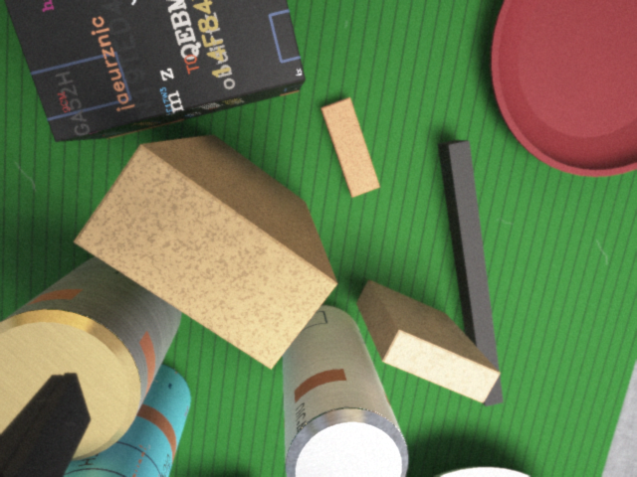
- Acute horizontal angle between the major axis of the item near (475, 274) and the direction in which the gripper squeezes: 79 degrees
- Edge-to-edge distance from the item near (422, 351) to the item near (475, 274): 0.011 m
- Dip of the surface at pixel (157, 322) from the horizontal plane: 90 degrees
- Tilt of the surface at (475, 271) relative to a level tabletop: 0 degrees
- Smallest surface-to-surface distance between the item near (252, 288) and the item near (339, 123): 0.028 m
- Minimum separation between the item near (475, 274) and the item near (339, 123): 0.042 m
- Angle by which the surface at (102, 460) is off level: 90 degrees
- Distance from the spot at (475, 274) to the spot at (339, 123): 0.127 m
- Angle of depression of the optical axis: 77 degrees
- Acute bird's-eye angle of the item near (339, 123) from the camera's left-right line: 70 degrees
